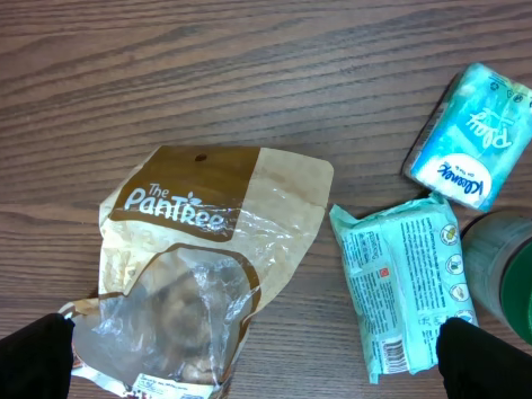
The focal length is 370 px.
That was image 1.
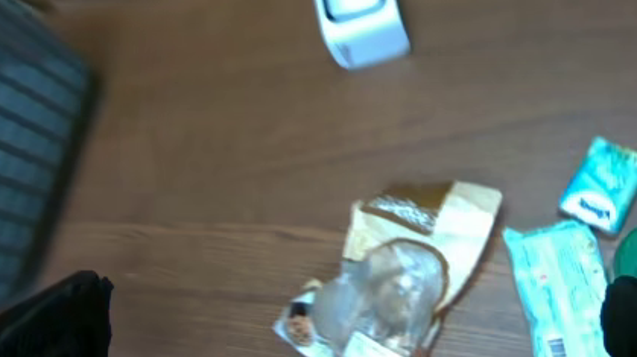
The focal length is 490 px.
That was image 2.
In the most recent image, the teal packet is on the right.
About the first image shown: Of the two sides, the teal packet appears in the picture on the right.
